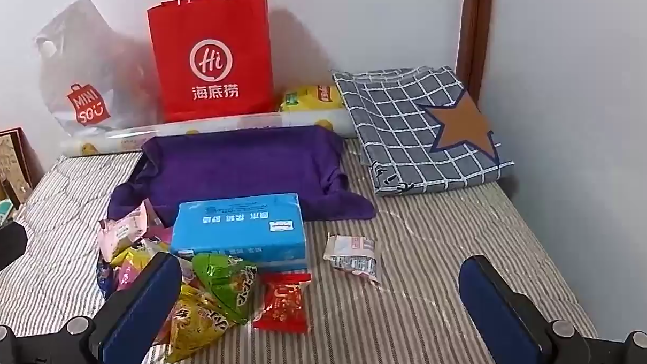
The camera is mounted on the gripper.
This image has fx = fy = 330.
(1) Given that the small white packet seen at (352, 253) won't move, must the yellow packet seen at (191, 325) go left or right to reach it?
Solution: Right.
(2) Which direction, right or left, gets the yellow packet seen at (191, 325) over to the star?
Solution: Right.
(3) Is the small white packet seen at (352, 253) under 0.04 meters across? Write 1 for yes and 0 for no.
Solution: 0
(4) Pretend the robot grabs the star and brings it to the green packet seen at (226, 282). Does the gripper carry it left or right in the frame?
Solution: Left.
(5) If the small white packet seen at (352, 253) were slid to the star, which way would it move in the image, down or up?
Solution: Up.
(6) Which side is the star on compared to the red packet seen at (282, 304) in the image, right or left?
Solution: Right.
